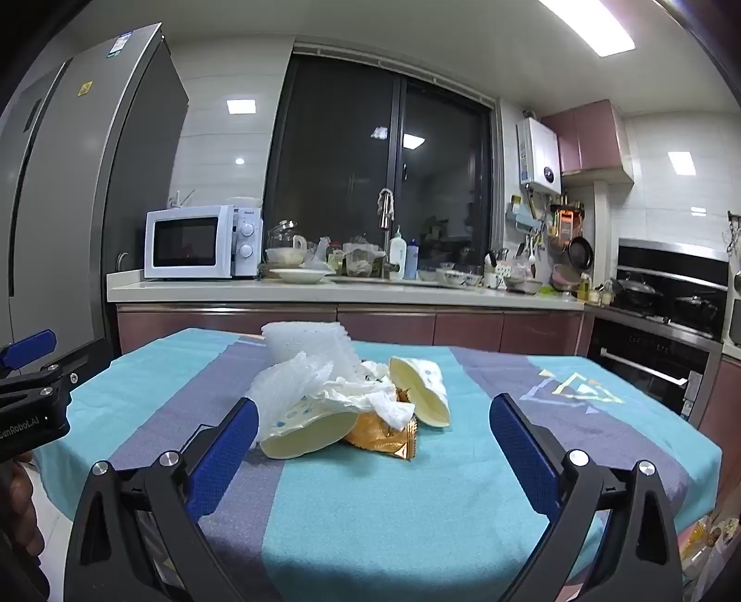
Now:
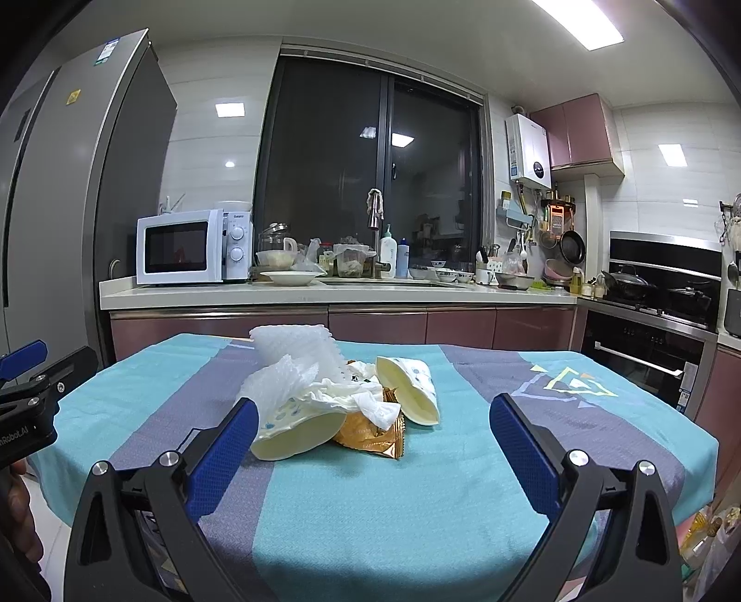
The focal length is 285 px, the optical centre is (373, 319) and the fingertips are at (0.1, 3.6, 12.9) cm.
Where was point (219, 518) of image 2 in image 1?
[227, 517]
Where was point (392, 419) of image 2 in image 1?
[405, 419]
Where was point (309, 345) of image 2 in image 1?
[324, 343]
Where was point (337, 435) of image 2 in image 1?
[349, 435]
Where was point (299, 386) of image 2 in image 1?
[314, 384]
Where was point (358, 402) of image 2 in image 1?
[372, 401]
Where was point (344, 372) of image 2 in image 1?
[358, 371]
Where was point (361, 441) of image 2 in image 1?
[372, 441]
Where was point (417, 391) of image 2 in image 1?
[429, 392]
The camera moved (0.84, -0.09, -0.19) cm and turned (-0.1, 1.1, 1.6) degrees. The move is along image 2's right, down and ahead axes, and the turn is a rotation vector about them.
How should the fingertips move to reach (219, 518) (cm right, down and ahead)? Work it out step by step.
Same point in image 1: (227, 517)
Lens distortion: too large to triangulate
Depth by eye ≈ 14.0 cm
Right of the camera ≈ -10.7 cm
Down from the camera ≈ 13.8 cm
Offset = (right, down, depth) - fingertips = (-10.7, 13.8, 14.0) - (0.1, 3.6, 12.9) = (-10.8, 10.2, 1.1) cm
If I closed now, would that point be between the fingertips? no
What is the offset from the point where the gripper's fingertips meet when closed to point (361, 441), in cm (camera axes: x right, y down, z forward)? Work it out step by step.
Same point in image 1: (372, 441)
Lens distortion: small
Without the rotation = (372, 441) rotated by (0.1, -1.1, -1.6) degrees = (370, 440)
Shift in x = 370 - 361 = 9 px, too small to triangulate
Depth by eye ≈ 24.1 cm
Right of the camera ≈ -1.1 cm
Down from the camera ≈ 11.0 cm
Offset = (right, down, depth) - fingertips = (-1.1, 11.0, 24.1) - (0.1, 3.6, 12.9) = (-1.2, 7.4, 11.2) cm
If I closed now, would that point be between the fingertips? no
